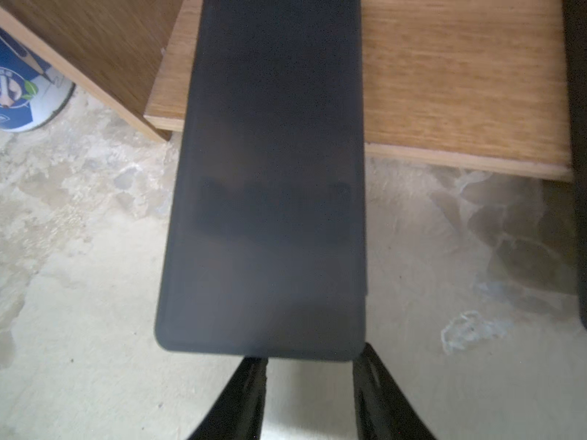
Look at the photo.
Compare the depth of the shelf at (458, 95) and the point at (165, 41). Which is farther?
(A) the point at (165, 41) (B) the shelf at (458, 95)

(A)

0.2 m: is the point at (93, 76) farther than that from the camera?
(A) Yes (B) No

(B)

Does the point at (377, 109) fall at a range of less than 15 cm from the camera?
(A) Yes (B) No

(A)

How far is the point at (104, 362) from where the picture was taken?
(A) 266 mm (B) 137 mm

(B)

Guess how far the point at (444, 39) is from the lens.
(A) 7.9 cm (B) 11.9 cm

(B)

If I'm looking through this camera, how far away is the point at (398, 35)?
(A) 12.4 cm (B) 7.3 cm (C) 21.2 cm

(A)

